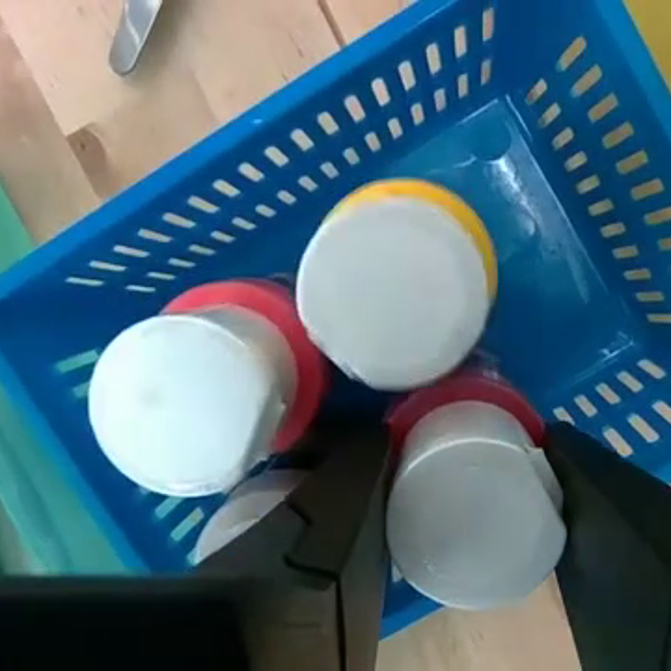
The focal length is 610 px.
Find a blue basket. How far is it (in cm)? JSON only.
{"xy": [496, 99], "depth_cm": 17.2}
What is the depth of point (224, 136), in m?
0.124
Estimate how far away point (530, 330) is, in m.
0.183
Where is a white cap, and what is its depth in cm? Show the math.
Location: (394, 299)
Edge pixels: (326, 221), (463, 358)
Size in the image = √((463 − 326)² + (358 − 221)²) = 194 px
Real size ≈ 2.7 cm
Distance from the camera = focal length × real size ÷ size in the image = 610 × 2.7 ÷ 194 = 8.5 cm
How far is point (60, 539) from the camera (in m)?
0.134
